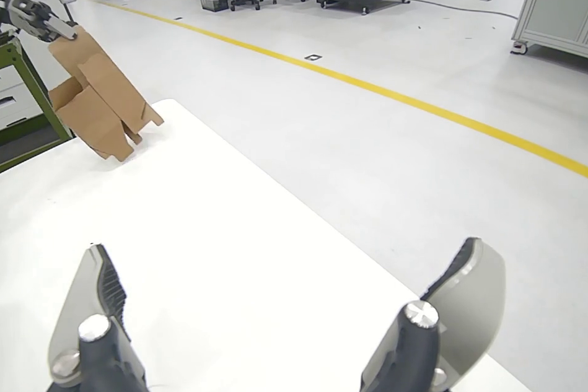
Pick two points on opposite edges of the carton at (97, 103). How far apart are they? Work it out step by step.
True size ≈ 21.1 cm
Edges: (49, 46), (126, 137)
Size in the image = √((126 − 49)² + (137 − 46)²) = 119 px
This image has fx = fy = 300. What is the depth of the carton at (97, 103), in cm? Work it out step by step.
Distance = focal length × true size ÷ size in the image = 300 × 21.1 ÷ 119 = 53.2 cm
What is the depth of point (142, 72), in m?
2.530
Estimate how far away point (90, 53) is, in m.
0.550
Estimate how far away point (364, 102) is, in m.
1.890
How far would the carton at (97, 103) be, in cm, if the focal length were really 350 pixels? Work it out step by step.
Distance = focal length × true size ÷ size in the image = 350 × 21.1 ÷ 119 = 62.1 cm
